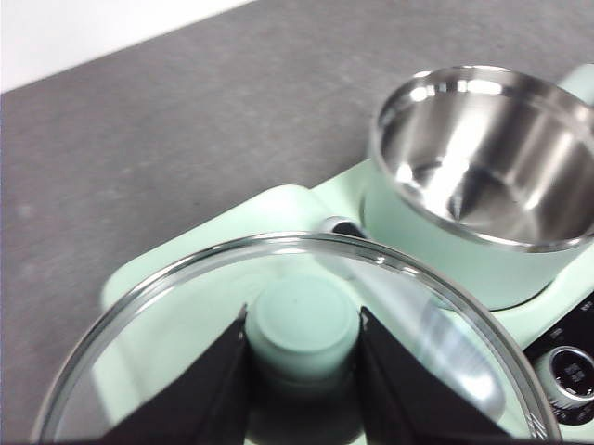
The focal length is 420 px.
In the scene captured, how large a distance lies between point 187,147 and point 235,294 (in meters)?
0.327

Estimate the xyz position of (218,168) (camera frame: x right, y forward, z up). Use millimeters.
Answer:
(-90, 444, 58)

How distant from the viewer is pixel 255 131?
47.6 cm

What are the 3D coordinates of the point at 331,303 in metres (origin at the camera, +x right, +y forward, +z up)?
(0.007, 0.111, -0.021)

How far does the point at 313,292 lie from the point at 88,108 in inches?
19.00

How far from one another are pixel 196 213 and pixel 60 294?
5.26 inches

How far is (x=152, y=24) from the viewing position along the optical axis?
56.4 cm

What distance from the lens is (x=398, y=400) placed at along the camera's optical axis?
0.247ft

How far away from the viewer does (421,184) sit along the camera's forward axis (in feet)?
1.128

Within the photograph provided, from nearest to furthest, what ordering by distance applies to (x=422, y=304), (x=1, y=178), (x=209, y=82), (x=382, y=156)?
(x=422, y=304) → (x=382, y=156) → (x=1, y=178) → (x=209, y=82)

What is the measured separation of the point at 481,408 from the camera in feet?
0.464

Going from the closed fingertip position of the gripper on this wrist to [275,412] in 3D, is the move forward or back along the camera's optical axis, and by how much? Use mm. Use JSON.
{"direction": "back", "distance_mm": 25}

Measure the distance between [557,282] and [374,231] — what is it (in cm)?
13.9

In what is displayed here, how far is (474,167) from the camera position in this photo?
349mm

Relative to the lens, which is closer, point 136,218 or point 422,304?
point 422,304

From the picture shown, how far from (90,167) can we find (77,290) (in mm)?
144

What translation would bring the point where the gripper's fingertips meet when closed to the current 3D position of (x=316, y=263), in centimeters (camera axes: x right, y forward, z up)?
(0.5, 5.1, 0.9)

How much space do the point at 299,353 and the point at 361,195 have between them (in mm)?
263

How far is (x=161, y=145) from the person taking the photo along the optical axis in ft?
1.521

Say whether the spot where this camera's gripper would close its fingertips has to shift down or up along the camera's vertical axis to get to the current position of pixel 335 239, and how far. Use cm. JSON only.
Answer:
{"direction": "up", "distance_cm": 1.9}

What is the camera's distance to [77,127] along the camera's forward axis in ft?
1.568

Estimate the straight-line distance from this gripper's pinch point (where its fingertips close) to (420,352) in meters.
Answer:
0.057

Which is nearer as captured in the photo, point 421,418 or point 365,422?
point 421,418

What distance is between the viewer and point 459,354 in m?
0.155

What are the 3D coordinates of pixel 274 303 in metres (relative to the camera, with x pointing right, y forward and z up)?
(-0.008, 0.110, -0.021)

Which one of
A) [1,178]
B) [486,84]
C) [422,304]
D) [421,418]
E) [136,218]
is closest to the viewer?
[421,418]
